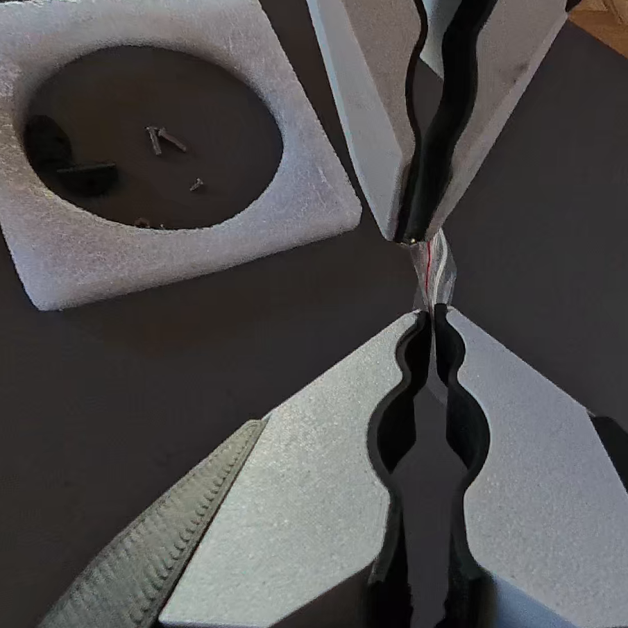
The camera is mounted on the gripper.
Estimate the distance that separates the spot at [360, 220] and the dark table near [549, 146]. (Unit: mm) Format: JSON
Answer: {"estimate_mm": 115}
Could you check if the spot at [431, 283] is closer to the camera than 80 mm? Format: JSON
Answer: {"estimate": false}
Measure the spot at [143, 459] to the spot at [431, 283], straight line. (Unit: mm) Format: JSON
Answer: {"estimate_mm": 109}
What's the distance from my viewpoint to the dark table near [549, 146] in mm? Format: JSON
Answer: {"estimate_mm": 268}
